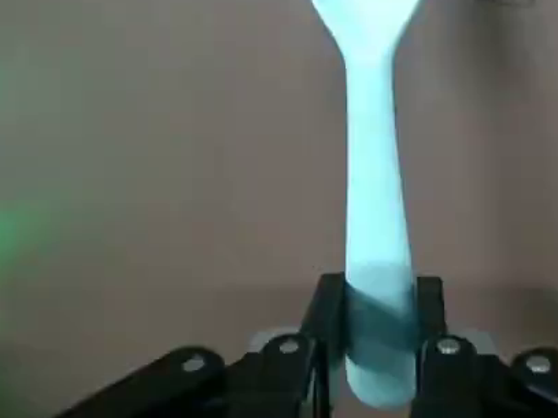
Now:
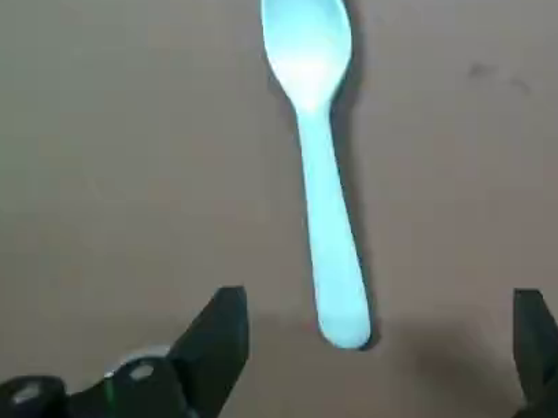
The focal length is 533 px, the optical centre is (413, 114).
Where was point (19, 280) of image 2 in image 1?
[162, 322]
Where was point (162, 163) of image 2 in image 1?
[280, 216]
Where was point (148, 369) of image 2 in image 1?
on the gripper
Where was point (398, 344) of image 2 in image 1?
hidden
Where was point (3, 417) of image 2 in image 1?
on the gripper
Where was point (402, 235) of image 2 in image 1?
[528, 273]
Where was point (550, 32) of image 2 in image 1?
out of view
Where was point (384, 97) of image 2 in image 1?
[498, 144]
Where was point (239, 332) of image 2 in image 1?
on the gripper
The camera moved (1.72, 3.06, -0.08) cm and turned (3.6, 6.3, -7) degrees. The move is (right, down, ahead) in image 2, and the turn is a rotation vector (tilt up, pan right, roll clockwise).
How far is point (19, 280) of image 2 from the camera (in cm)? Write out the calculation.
In image 1: (162, 322)
Lens distortion: small
Corrected for the turn = (162, 322) rotated by (-3.6, -6.3, 7) degrees = (50, 337)
Shift in y = 337 − 280 = 57 px
Pixels from centre = 337 − 114 = 223 px
Depth = (focal length × move down − pixels from centre × move ahead) / shift = (533 × 3.06 − 223 × (-0.08)) / 57 = (1630.98 − (-17.84)) / 57 = 1648.82 / 57 = 28.9 cm
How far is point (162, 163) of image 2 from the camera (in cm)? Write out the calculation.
In image 1: (280, 216)
Lens distortion: small
Corrected for the turn = (280, 216) rotated by (-3.6, -6.3, 7) degrees = (199, 234)
Shift in y = 234 − 163 = 71 px
Pixels from centre = 234 − 114 = 120 px
Depth = (focal length × move down − pixels from centre × move ahead) / shift = (533 × 3.06 − 120 × (-0.08)) / 71 = (1630.98 − (-9.6)) / 71 = 1640.58 / 71 = 23.1 cm
